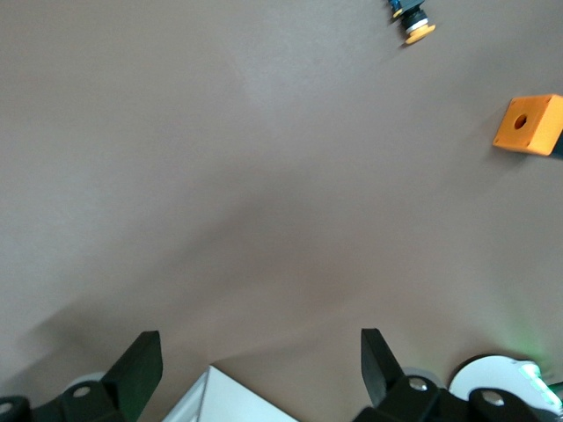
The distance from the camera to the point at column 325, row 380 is 61.9 centimetres.
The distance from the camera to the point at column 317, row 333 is 59.2 centimetres.
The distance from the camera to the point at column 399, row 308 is 58.7 centimetres.
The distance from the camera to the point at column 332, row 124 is 49.7 centimetres.
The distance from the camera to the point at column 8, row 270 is 53.3 centimetres.
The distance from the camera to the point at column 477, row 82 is 49.1 centimetres.
